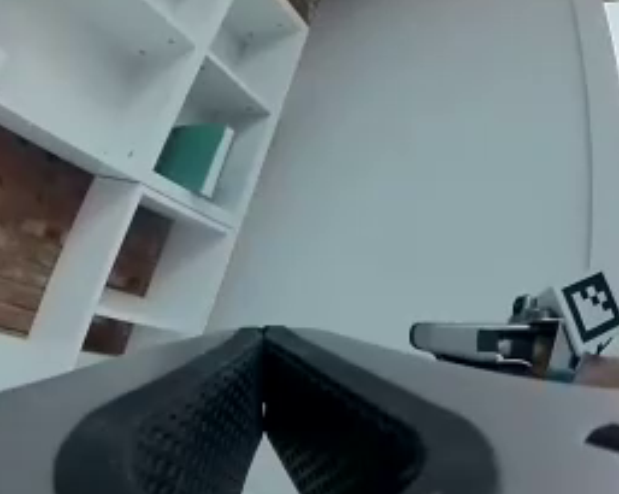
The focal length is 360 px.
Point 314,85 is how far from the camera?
Roughly 1352 millimeters from the viewpoint.
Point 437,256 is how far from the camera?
Roughly 955 millimeters from the viewpoint.
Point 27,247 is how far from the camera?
Roughly 729 millimeters from the viewpoint.
